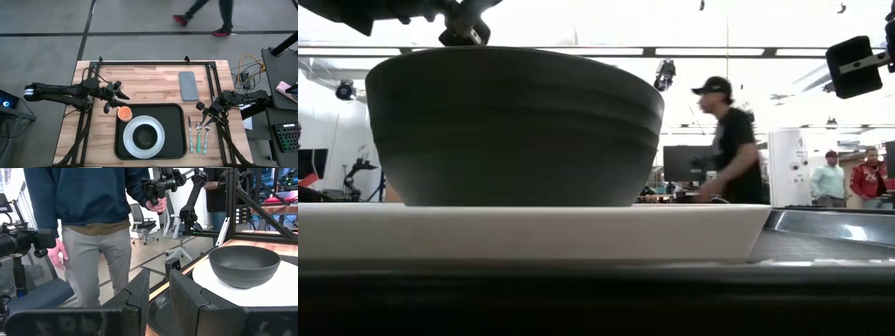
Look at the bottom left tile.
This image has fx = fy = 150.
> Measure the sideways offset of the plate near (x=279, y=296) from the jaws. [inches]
11.0 in to the right.
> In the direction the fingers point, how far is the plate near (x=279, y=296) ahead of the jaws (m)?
Around 0.181 m to go.
